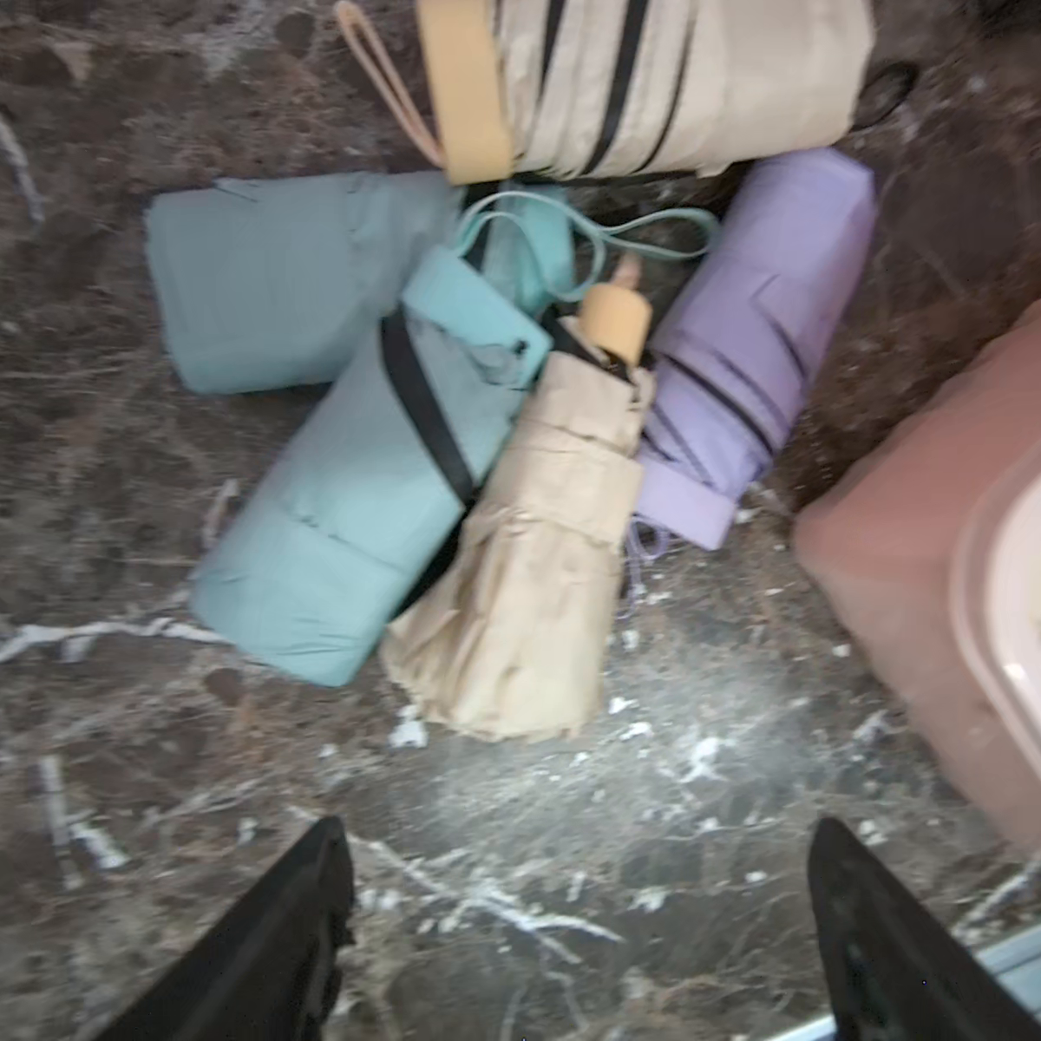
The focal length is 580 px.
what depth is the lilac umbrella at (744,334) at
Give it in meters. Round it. 0.23 m.
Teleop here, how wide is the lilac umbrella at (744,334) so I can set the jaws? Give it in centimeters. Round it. 7 cm.
